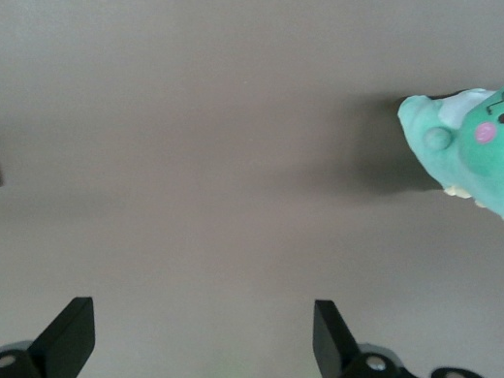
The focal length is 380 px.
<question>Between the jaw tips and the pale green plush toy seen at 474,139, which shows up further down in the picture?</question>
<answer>the jaw tips</answer>
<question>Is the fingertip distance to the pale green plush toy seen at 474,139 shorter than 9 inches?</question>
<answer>no</answer>
